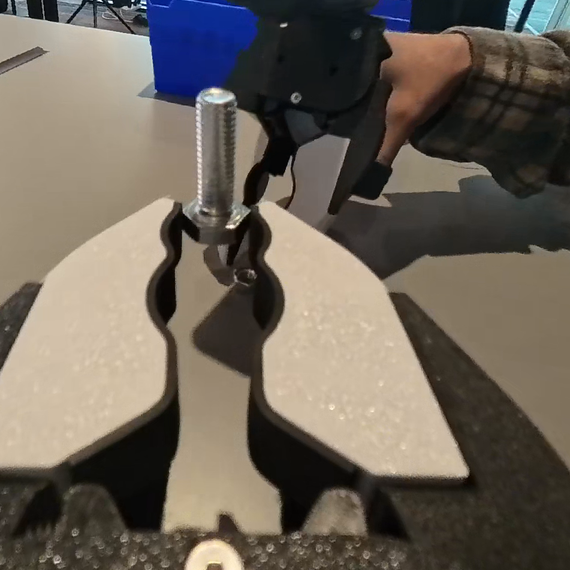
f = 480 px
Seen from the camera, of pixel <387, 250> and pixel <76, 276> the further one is pixel <387, 250>.
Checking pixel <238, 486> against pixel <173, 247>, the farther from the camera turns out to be pixel <238, 486>.
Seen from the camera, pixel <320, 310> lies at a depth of 92 millimetres.
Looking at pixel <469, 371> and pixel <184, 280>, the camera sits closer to pixel <469, 371>.
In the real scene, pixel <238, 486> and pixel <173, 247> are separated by 133 millimetres, point to point.
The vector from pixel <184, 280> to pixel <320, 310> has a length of 212 millimetres.
